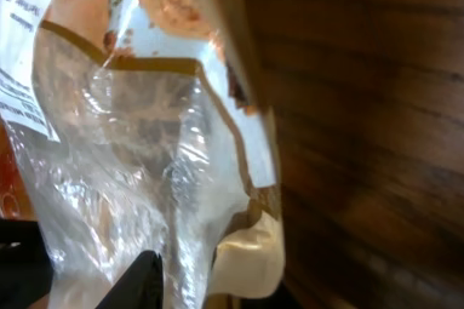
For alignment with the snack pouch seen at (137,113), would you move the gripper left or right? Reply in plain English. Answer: To center on the snack pouch seen at (137,113), the arm must translate left.
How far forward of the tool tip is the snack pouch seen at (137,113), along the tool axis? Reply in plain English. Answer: The approach-axis offset between the TCP and the snack pouch seen at (137,113) is 1.2 cm.
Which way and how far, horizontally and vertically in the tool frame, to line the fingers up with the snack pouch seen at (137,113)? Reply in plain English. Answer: Aligning the claw with the snack pouch seen at (137,113) in the tool frame takes 1.5 cm left and 3.7 cm up.
